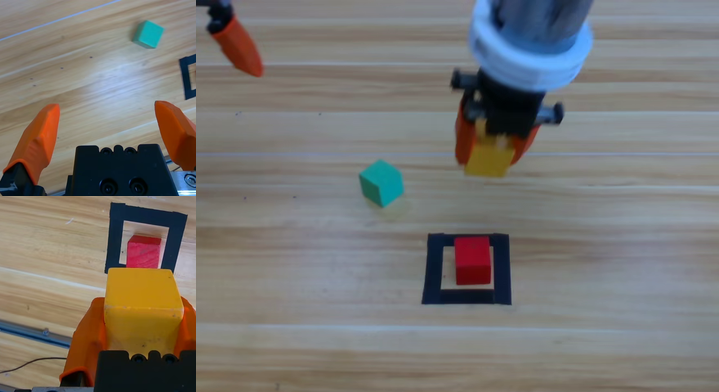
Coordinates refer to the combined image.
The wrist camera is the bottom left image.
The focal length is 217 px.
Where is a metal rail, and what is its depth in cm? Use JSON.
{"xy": [9, 328], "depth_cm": 40.3}
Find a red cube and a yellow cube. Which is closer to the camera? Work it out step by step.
Red cube: pixel (143, 251), depth ≈ 26.3 cm
Yellow cube: pixel (142, 300), depth ≈ 12.4 cm
Comparison: 12.4 < 26.3
Answer: yellow cube
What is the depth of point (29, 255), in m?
0.344
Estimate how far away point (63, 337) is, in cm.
40.3
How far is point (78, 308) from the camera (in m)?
0.370
